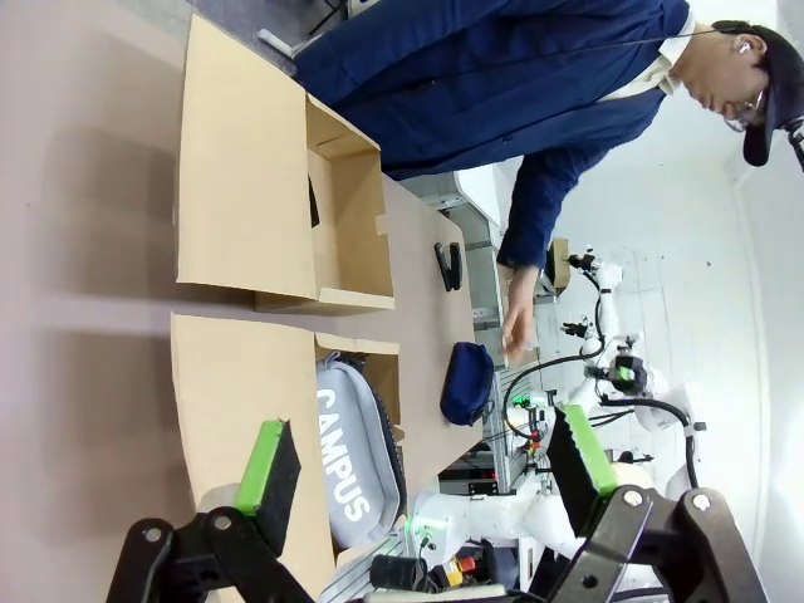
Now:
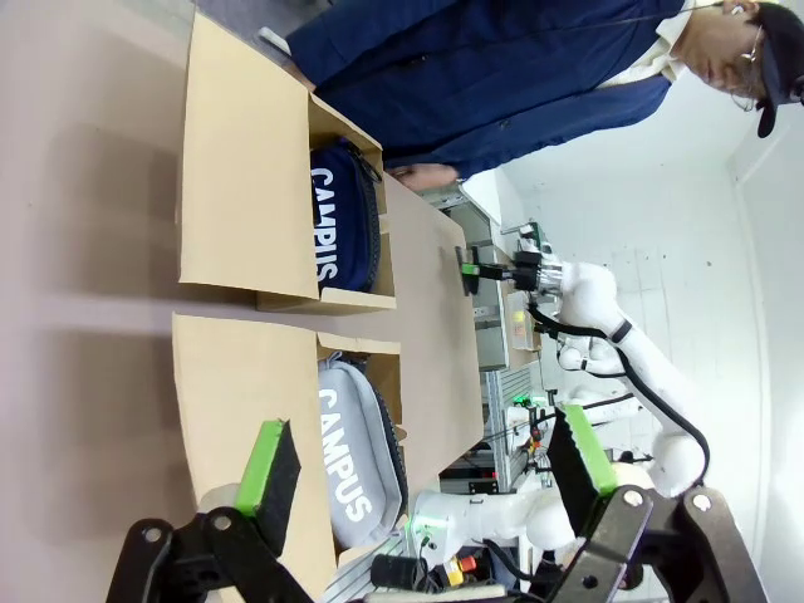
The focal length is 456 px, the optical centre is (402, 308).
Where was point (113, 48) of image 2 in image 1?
[112, 49]
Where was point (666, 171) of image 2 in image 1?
[665, 172]
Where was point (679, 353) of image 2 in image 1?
[678, 354]
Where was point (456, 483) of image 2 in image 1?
[456, 483]
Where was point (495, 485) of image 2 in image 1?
[495, 486]
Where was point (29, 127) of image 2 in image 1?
[28, 128]
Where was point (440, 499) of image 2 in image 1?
[439, 500]
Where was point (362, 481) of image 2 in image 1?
[360, 482]
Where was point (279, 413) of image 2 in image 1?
[278, 413]
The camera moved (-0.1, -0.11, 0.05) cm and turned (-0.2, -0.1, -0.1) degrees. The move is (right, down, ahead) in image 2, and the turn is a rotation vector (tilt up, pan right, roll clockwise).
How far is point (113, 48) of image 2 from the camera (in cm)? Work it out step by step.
Match in image 1: (112, 49)
Lens distortion: too large to triangulate
Depth by eye ≈ 31.9 cm
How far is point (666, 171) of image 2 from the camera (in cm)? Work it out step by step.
Match in image 1: (665, 172)
Lens distortion: too large to triangulate
Depth by eye ≈ 329.2 cm
